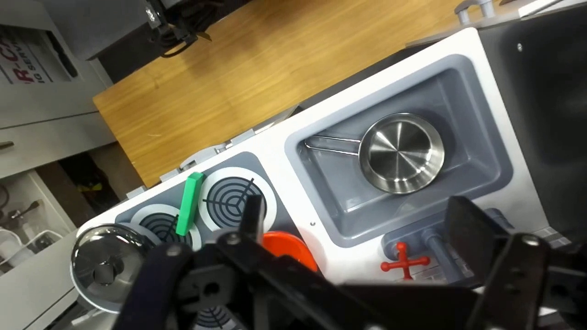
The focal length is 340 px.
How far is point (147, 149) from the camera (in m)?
1.039
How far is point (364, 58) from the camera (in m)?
0.888
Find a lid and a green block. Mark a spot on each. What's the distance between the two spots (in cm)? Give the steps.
Lid: pixel (111, 249), depth ~ 43.8 cm
Green block: pixel (190, 198), depth ~ 46.6 cm
Difference across the image ~ 11.4 cm
Depth difference = 46.6 - 43.8 = 2.8 cm
Total distance = sqrt(difference across the image**2 + depth difference**2) = sqrt(11.4**2 + 2.8**2) = 11.7 cm
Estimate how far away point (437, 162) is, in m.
0.483
